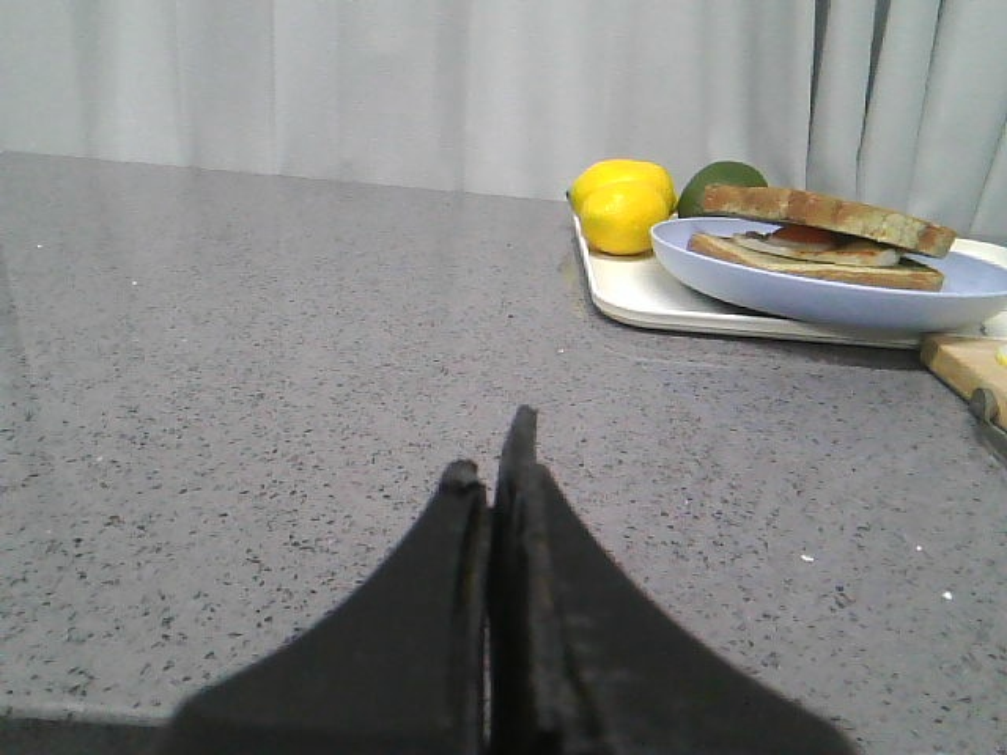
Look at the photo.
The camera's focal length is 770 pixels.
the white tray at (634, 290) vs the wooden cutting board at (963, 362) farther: the white tray
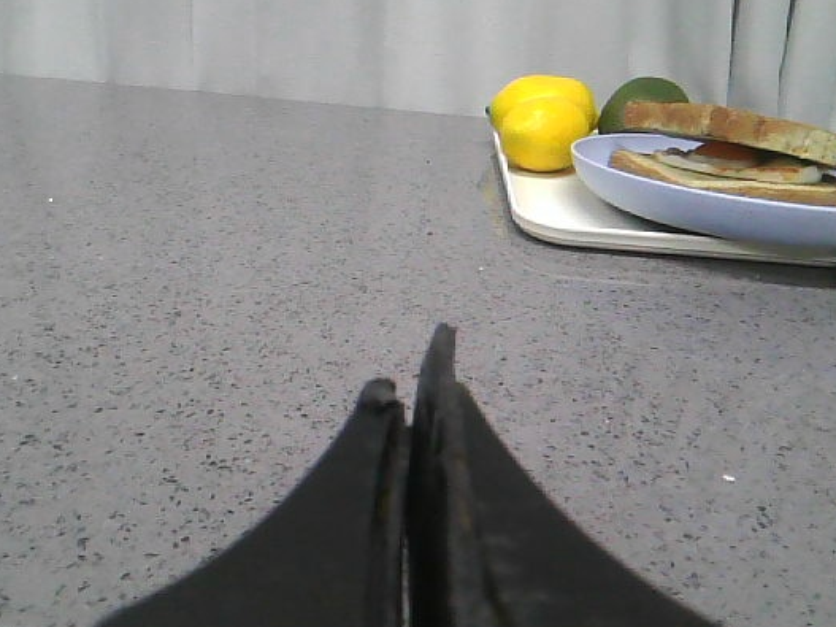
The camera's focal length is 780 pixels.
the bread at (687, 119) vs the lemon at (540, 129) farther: the lemon
